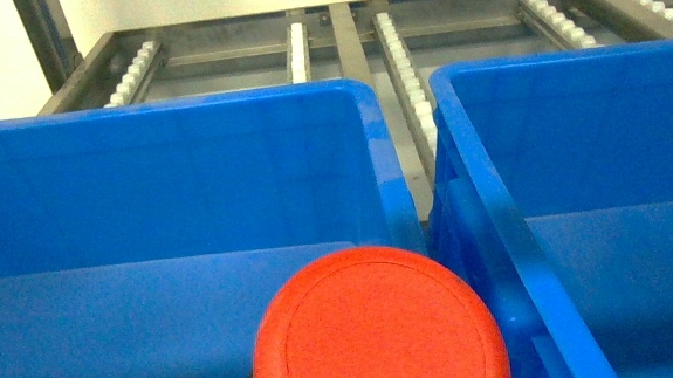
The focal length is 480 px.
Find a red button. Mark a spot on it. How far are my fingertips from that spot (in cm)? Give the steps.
Where the fingertips would meet: pixel (365, 340), depth: about 10.0 cm
Red button: pixel (383, 368), depth: about 6.3 cm
Ahead = object depth - fingertip depth = 6.3 - 10.0 = -3.7 cm
Right of the fingertips: about -0.1 cm
Down from the fingertips: about -0.5 cm
Total distance = sqrt(ahead^2 + right^2 + down^2) = sqrt((-3.7)^2 + (-0.1)^2 + (-0.5)^2) = 3.7 cm
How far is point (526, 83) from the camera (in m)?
0.346
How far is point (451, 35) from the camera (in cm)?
89.5
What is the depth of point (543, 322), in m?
0.184
